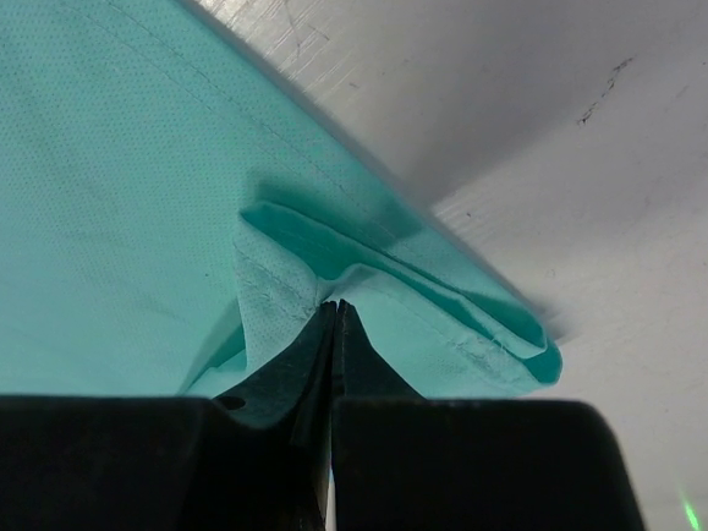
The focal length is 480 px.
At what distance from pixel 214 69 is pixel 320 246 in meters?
0.059

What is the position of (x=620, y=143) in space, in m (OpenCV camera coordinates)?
(0.069, -0.032, 0.124)

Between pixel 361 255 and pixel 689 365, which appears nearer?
pixel 361 255

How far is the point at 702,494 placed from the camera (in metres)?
0.268

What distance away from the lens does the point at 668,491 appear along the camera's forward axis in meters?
0.267

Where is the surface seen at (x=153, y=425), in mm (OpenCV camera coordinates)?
(-14, 11, 33)

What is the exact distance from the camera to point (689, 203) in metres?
0.135

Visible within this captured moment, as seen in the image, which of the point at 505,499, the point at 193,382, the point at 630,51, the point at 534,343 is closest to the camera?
the point at 505,499

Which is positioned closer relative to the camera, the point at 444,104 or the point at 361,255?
the point at 444,104

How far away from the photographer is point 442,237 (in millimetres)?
150

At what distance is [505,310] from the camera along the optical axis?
16.7 centimetres

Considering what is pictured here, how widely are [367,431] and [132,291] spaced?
0.170 metres

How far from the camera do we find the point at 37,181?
0.147 meters

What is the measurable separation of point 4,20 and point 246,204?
7.4 cm

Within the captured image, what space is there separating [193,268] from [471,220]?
0.096 meters

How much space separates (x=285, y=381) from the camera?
3.43 inches

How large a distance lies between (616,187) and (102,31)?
0.458ft

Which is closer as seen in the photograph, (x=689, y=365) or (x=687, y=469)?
(x=689, y=365)

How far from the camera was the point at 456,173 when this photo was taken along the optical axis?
0.134 m

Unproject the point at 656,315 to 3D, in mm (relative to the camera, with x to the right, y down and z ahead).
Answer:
(106, 17, 168)

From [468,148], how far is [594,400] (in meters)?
0.142

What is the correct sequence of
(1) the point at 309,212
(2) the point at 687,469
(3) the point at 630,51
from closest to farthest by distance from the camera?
(3) the point at 630,51 < (1) the point at 309,212 < (2) the point at 687,469

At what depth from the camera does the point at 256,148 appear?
0.133 metres
